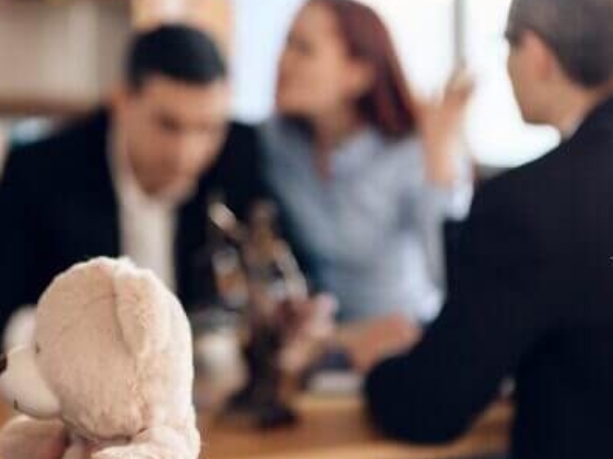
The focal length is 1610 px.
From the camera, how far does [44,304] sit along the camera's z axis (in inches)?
37.4

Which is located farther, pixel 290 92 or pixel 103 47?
pixel 103 47

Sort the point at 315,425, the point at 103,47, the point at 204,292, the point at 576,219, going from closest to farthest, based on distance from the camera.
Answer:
1. the point at 576,219
2. the point at 315,425
3. the point at 204,292
4. the point at 103,47

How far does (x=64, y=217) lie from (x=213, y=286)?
0.83 feet

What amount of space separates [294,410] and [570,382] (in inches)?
23.8

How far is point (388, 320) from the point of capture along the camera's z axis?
92.3 inches

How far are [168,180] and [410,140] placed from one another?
1.85ft

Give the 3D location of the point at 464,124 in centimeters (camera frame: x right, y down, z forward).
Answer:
(21, -14, 215)

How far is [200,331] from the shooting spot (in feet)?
6.90

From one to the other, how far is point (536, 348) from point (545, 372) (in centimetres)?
2

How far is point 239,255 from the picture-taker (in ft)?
7.54

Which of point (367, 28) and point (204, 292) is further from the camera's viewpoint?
point (367, 28)

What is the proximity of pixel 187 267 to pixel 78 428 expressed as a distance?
1.64m

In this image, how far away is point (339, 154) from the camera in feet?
10.1

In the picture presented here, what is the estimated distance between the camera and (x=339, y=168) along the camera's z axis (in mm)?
3058

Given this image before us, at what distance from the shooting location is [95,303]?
93cm

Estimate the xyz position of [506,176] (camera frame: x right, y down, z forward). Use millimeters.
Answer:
(162, -43, 1320)

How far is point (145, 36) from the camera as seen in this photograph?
2.70 metres

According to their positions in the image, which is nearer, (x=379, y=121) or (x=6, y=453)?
(x=6, y=453)

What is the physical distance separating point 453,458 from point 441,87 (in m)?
1.64

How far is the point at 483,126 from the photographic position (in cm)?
174

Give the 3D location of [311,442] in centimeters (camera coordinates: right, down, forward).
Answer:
(0, 23, 172)

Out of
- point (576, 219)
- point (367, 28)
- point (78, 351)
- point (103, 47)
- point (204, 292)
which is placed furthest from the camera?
point (103, 47)
